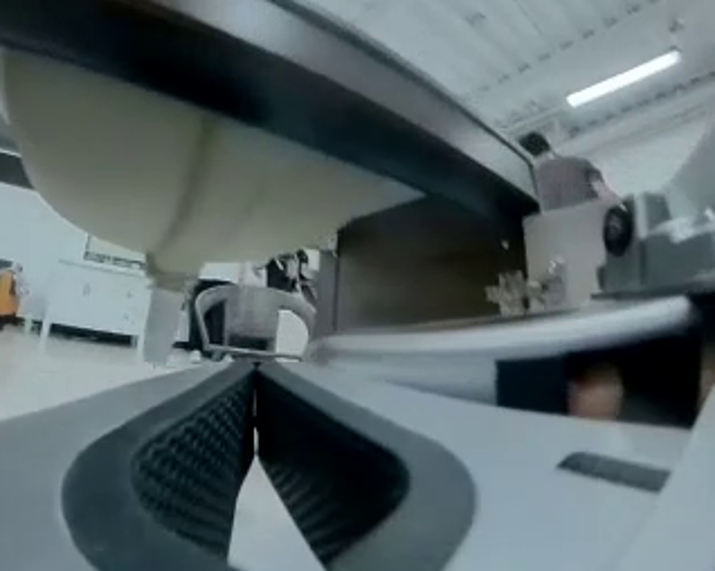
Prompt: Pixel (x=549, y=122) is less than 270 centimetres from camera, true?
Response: no

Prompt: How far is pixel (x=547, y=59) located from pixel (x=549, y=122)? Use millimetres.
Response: 818 millimetres

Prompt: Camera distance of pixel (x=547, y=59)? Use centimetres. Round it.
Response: 365 centimetres

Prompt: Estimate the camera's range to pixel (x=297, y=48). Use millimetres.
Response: 173 millimetres

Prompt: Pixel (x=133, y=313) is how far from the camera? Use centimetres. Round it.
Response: 298 centimetres

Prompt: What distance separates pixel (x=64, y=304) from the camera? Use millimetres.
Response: 2425 millimetres

